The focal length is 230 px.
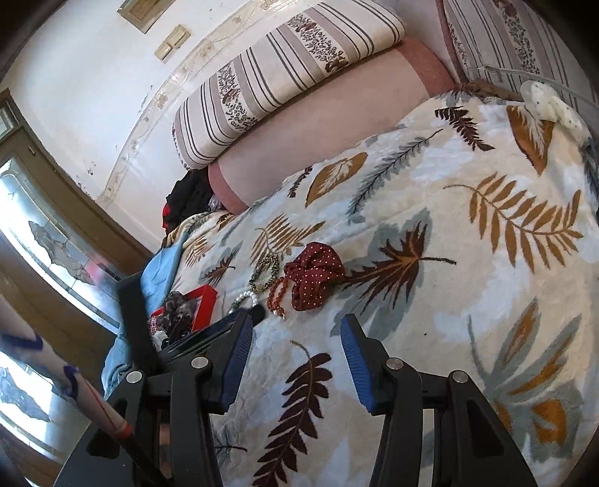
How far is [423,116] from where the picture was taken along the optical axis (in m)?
0.366

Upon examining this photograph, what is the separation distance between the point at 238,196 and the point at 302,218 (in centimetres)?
36.1

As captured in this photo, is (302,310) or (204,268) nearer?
(302,310)

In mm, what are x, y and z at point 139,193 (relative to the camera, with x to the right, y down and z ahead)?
(-906, -379, 1066)

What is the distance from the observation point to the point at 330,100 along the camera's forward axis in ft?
1.530

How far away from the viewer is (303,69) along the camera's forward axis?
1.288 feet

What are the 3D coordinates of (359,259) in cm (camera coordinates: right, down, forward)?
(7.7, 0.1, 27.1)

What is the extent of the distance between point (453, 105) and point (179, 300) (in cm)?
71.4

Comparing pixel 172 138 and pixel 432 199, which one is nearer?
pixel 432 199

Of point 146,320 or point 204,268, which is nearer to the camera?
point 146,320

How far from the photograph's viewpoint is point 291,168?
59.8 cm

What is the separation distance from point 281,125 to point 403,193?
405 mm

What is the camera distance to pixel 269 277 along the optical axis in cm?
36.6

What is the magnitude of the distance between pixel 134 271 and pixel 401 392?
1525 mm

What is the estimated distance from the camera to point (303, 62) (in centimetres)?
38.8

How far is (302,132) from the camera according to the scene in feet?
1.741

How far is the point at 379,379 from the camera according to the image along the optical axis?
7.0 cm

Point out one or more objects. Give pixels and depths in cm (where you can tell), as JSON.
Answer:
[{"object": "dark red dotted scrunchie", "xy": [312, 275], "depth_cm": 26.3}, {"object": "speckled ring bracelet", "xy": [267, 272]}, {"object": "red box", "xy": [204, 299], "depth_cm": 39.9}, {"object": "leafy blanket", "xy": [467, 262], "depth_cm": 17.3}, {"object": "orange bead bracelet", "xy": [276, 295]}, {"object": "pearl bracelet", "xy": [244, 295]}]
